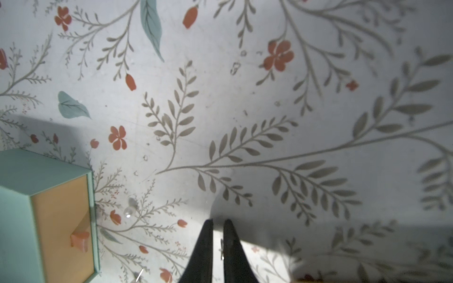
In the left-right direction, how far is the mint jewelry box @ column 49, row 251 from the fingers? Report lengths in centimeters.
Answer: left 11
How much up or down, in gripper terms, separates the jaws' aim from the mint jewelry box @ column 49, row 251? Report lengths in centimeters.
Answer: down 2
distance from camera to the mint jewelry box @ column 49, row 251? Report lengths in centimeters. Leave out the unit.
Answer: 10
